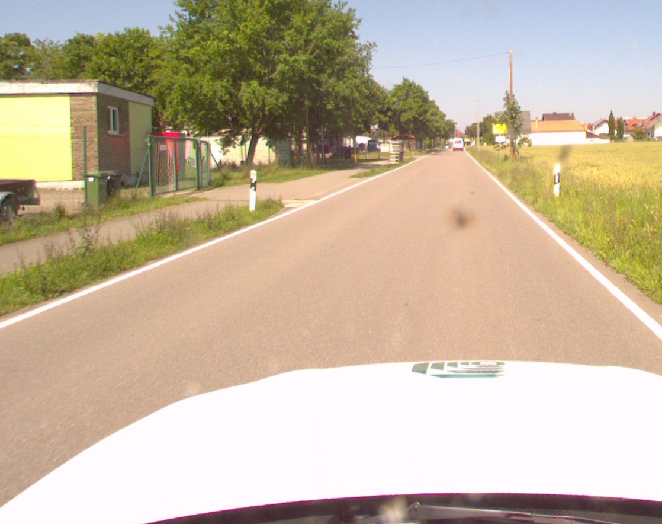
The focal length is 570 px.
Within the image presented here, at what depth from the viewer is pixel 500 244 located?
865 cm

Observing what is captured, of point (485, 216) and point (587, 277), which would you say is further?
point (485, 216)

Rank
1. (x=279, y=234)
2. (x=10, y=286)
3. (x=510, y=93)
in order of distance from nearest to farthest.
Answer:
(x=10, y=286) < (x=279, y=234) < (x=510, y=93)

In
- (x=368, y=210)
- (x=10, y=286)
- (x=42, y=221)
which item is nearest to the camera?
(x=10, y=286)

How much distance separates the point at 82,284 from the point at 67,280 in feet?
0.64

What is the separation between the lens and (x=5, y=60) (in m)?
69.0

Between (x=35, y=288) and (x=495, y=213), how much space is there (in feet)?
28.3

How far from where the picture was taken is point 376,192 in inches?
757

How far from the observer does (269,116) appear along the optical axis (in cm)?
3897

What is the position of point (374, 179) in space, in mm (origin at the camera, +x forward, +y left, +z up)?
(26010, -2042, 3607)

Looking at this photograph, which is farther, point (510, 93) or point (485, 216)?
point (510, 93)

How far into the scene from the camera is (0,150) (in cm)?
2245

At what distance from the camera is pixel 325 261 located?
8011 millimetres

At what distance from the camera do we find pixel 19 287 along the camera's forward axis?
7116 mm

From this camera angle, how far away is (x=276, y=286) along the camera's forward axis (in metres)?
6.77

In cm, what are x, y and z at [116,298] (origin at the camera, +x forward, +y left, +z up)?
(682, 214, -31)

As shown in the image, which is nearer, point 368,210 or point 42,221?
point 42,221

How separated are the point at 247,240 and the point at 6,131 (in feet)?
52.2

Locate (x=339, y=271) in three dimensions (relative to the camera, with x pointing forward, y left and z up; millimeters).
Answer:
(7326, -162, -104)

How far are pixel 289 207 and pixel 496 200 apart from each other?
5.51 m

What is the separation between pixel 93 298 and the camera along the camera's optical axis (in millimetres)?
6748

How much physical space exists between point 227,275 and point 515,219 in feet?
20.4

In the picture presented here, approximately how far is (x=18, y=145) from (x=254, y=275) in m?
18.5
